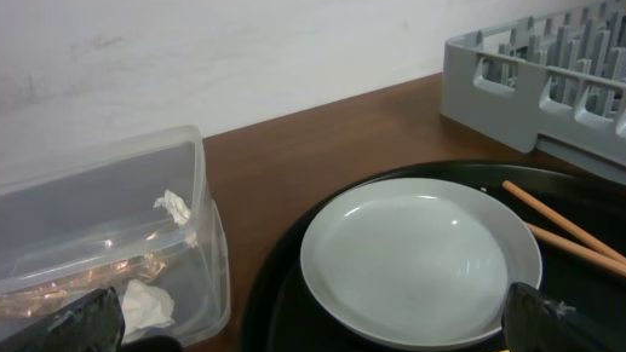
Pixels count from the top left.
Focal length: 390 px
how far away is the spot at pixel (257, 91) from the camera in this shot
0.617 meters
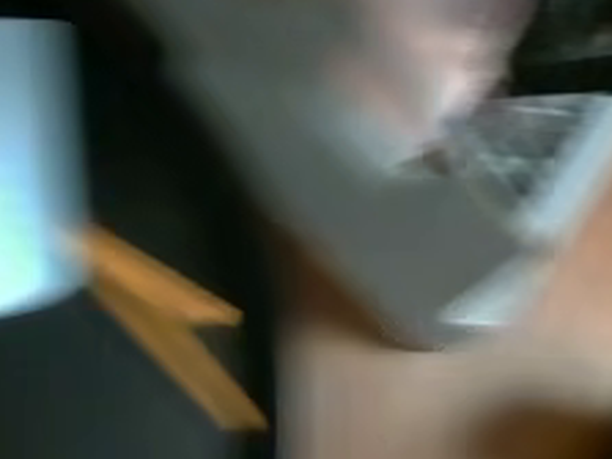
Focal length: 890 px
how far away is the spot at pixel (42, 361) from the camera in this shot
0.334 meters
